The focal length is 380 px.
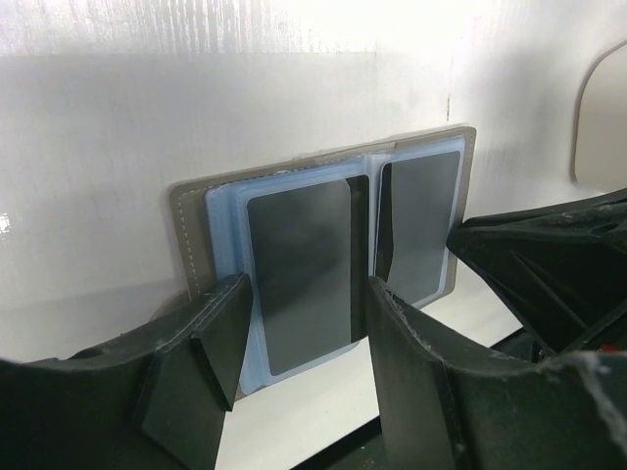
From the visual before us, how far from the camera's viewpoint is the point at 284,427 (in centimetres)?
20.3

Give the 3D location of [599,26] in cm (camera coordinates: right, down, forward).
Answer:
(17.6, -13.3, 23.8)

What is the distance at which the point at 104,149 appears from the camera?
0.12m

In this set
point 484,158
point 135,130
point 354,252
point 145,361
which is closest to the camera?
point 145,361

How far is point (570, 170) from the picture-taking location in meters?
0.28

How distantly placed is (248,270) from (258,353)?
0.04 m

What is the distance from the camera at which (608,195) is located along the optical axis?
0.18 metres

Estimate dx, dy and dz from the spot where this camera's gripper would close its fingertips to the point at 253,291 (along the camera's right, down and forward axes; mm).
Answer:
(-21, 5, 5)

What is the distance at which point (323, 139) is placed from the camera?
15.6 centimetres

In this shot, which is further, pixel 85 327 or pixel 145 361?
pixel 85 327

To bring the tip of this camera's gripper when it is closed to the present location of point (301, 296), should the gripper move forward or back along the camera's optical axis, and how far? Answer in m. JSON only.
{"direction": "forward", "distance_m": 0.020}

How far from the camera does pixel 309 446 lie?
0.22m

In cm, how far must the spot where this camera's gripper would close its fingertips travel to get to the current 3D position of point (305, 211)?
2.8

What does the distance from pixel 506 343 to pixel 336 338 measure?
0.677 ft

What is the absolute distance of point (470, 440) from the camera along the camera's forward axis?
0.05 m

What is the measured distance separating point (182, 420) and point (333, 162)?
11.2 centimetres

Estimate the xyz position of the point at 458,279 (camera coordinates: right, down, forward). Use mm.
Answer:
(90, 26, 246)

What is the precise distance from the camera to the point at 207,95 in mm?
126

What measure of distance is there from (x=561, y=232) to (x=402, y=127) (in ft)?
0.27

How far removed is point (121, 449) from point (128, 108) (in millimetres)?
94

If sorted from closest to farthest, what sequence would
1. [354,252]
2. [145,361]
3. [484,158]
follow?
[145,361]
[354,252]
[484,158]

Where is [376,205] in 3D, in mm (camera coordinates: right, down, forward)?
(27, -16, 177)

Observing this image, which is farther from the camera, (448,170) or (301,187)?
(448,170)

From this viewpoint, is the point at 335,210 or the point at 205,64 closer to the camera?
the point at 205,64

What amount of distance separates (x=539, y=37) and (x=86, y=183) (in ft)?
0.77

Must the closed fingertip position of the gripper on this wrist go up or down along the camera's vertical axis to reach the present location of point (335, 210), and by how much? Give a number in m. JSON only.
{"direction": "up", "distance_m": 0.028}

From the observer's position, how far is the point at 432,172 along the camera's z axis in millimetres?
191
